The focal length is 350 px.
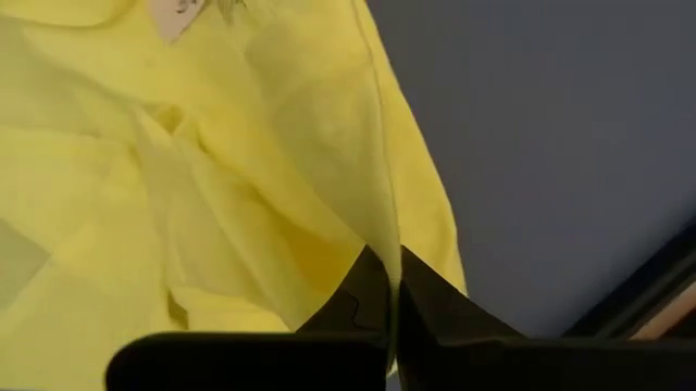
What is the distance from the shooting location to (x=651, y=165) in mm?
273

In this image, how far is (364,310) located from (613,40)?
0.313 metres

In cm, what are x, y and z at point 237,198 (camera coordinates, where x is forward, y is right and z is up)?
(21.0, -6.6, -0.1)

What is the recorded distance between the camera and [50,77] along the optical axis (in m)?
0.221

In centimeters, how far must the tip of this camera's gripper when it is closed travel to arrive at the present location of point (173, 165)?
16.1

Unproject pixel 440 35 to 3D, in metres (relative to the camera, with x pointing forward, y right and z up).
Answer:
(0.254, 0.067, 0.117)

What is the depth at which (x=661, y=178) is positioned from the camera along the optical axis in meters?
0.275

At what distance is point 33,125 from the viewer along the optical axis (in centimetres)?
22.8

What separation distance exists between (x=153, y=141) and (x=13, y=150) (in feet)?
0.334

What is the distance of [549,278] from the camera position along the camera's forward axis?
27.3cm

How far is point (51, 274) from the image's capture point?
0.232 meters

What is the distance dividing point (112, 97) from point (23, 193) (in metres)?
0.091

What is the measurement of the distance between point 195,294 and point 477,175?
213 millimetres

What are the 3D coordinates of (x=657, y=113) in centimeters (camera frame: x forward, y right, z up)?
(27.1, 24.0, 6.5)

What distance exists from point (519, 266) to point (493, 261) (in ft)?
0.071

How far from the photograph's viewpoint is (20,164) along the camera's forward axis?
0.229m

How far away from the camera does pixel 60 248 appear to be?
231 mm

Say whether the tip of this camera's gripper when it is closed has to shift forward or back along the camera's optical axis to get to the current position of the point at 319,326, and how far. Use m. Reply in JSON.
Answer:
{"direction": "back", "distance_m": 0.050}

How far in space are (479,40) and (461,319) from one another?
0.249m

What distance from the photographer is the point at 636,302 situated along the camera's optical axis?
0.887 ft

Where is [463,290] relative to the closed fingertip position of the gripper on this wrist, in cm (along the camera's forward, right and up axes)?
(15.6, 7.6, -5.2)

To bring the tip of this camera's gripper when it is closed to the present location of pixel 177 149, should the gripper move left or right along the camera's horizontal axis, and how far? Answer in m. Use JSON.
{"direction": "left", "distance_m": 0.114}
